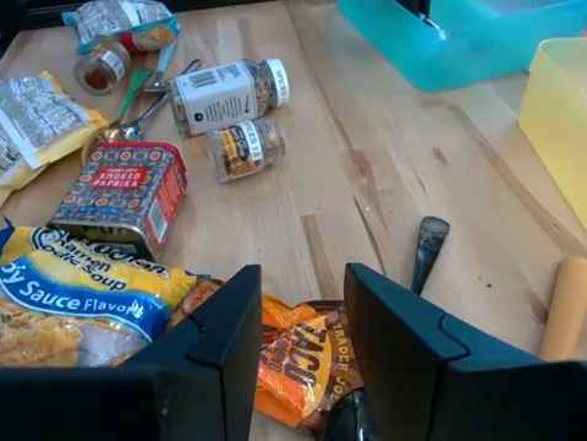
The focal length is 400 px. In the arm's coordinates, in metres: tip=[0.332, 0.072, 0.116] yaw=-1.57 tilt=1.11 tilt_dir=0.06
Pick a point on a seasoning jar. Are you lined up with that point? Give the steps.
Seasoning jar: at (221, 96)
Going straight down, the gripper lands at: (321, 419)
Offset right in the picture: about -0.066 m
Offset up in the picture: about 0.253 m
Picture right, in the arm's axes = (cos(yaw), sin(yaw)) = (cos(-1.57), sin(-1.57)) = (0.001, -1.000)
Picture up, in the arm's axes = (-sin(yaw), cos(yaw)) = (1.000, 0.001)
Move = offset right * picture right + offset up * picture up = -0.066 * (0.001, -1.000) + 0.253 * (1.000, 0.001) = (0.253, 0.066) m
New position = tip + move = (0.332, 0.072) + (0.253, 0.066) = (0.585, 0.138) m
Length of the move = sqrt(0.253^2 + 0.066^2) = 0.261 m
Lined up (within 0.02 m)? 0.261 >= 0.02, so no
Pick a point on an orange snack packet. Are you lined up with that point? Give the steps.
Orange snack packet: at (308, 371)
Going straight down, the gripper lands at: (321, 419)
Offset right in the picture: about -0.005 m
Offset up in the picture: about 0.023 m
Picture right, in the arm's axes = (cos(yaw), sin(yaw)) = (cos(-1.57), sin(-1.57)) = (0.001, -1.000)
Picture up, in the arm's axes = (-sin(yaw), cos(yaw)) = (1.000, 0.001)
Move = offset right * picture right + offset up * picture up = -0.005 * (0.001, -1.000) + 0.023 * (1.000, 0.001) = (0.023, 0.005) m
New position = tip + move = (0.332, 0.072) + (0.023, 0.005) = (0.355, 0.077) m
Length of the move = sqrt(0.023^2 + 0.005^2) = 0.024 m
Lined up (within 0.02 m)? 0.024 >= 0.02, so no
